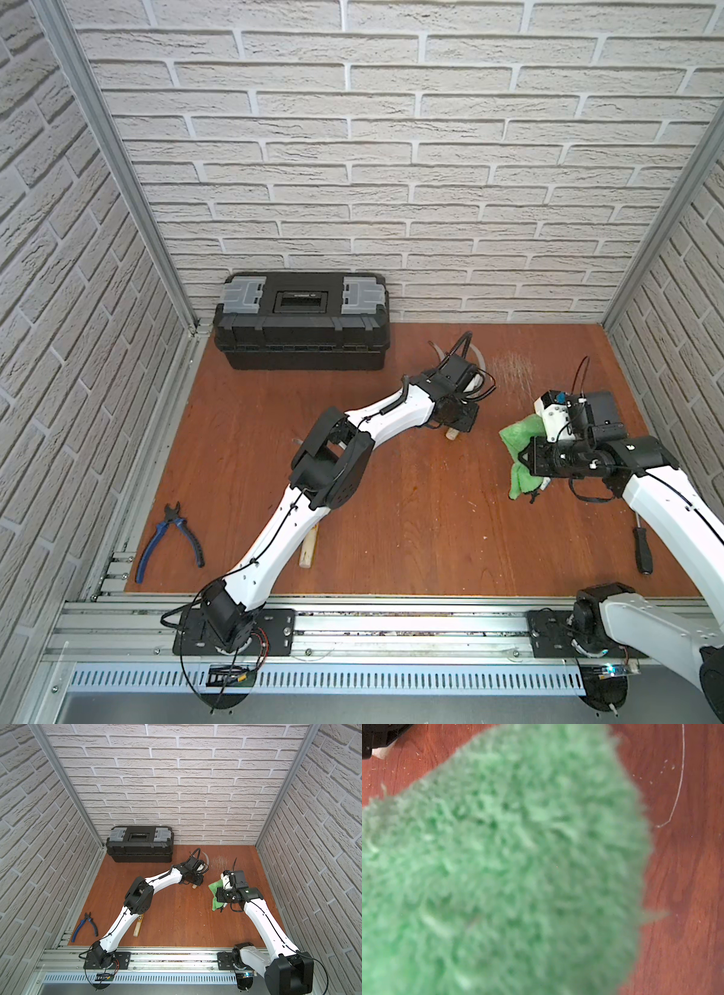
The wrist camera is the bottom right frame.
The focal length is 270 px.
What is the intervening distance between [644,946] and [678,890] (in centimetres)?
4.4

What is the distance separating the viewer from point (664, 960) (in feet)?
0.777

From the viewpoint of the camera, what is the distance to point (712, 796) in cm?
22.9

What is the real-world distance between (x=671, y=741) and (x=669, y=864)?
81 mm

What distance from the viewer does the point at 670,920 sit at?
0.235 metres

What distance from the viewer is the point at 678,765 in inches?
8.93

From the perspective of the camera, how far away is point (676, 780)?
0.228 meters

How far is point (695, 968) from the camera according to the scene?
0.779ft

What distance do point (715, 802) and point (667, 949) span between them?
100 mm

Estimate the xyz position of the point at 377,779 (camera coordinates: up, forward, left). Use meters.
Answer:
(0.069, 0.218, 0.152)

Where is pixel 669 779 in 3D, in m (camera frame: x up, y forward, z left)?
(0.054, 0.227, -0.084)

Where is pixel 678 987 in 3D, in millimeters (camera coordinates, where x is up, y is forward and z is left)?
(-80, 238, -86)

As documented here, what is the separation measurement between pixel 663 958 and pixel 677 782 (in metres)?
0.116

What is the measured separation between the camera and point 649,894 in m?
0.232

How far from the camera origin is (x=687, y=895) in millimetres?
234

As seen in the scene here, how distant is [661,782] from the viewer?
0.227 m
